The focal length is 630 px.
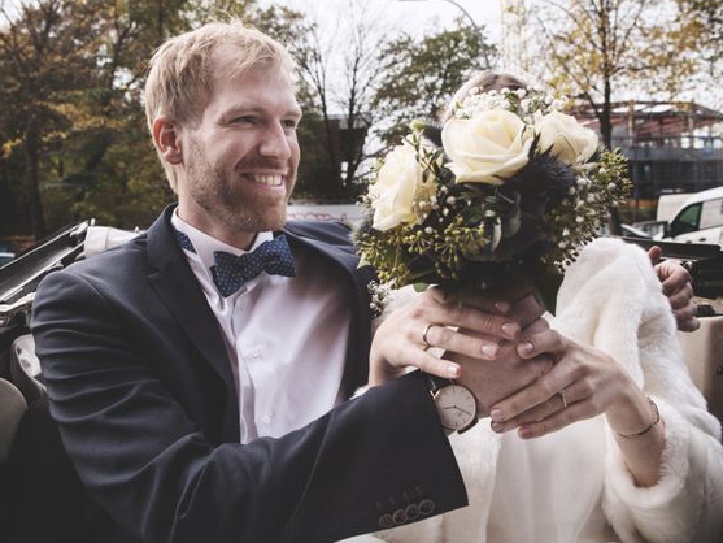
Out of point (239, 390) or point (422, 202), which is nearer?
point (422, 202)

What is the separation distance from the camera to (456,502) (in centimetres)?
144

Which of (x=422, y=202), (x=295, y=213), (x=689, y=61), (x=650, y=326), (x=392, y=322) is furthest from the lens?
(x=295, y=213)

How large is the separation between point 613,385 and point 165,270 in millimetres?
1397

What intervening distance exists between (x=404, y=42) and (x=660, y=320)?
98.8 feet

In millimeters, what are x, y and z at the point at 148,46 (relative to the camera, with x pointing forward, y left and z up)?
(23610, 8095, 8564)

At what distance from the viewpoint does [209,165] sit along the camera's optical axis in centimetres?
224

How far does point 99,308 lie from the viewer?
6.02 feet

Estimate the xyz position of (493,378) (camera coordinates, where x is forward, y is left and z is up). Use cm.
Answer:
(149, -31, -25)

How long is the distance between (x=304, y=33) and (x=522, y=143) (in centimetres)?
2905

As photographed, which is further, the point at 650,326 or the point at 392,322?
the point at 650,326

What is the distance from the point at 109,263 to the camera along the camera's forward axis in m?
2.07

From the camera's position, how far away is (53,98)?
2177 cm

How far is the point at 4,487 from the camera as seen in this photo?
1983 mm

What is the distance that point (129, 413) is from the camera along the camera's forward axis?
160 cm

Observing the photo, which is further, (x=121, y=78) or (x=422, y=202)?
(x=121, y=78)

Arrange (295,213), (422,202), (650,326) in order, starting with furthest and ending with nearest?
(295,213) > (650,326) > (422,202)

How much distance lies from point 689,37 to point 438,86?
14433 mm

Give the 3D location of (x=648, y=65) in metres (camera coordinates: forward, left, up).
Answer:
(19.13, -8.79, 6.31)

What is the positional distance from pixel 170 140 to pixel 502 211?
1.52m

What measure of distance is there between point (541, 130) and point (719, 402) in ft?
6.31

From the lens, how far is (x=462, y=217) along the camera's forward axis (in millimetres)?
1368

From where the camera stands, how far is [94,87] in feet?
72.6
